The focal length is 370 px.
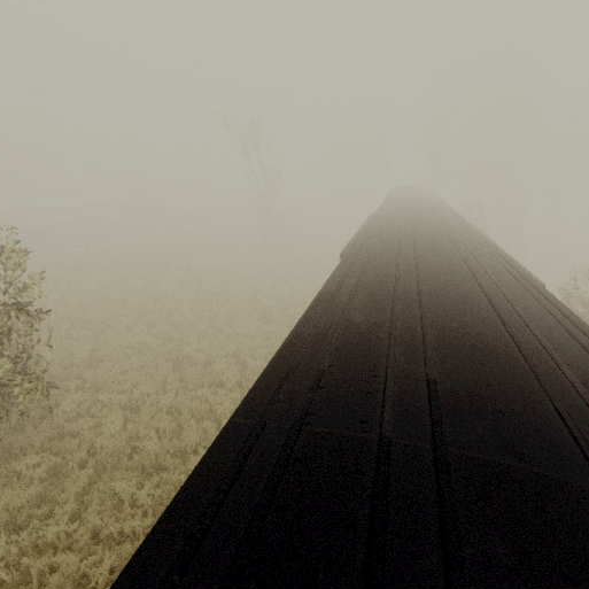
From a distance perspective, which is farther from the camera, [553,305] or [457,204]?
[457,204]

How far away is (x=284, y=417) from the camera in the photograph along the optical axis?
7.99ft

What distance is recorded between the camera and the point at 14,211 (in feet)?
109

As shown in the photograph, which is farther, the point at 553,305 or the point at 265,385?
the point at 553,305

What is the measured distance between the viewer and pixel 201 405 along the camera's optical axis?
10860mm

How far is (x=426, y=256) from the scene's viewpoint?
6750 mm

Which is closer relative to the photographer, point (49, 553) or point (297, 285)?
point (49, 553)

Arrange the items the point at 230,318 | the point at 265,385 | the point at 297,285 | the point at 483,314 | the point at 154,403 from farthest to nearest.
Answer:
the point at 297,285, the point at 230,318, the point at 154,403, the point at 483,314, the point at 265,385

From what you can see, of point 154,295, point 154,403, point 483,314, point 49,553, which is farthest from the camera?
point 154,295

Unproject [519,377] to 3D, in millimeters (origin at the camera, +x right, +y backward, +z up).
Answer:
(1773, -2936, -659)

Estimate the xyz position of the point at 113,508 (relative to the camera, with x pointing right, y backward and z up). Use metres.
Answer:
(-3.84, -7.48, -4.51)

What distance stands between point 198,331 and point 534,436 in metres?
13.7

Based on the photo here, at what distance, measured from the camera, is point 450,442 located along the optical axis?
7.00ft

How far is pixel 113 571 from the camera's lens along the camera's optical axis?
251 inches

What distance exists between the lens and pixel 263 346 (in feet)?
44.9

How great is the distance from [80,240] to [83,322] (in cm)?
1393
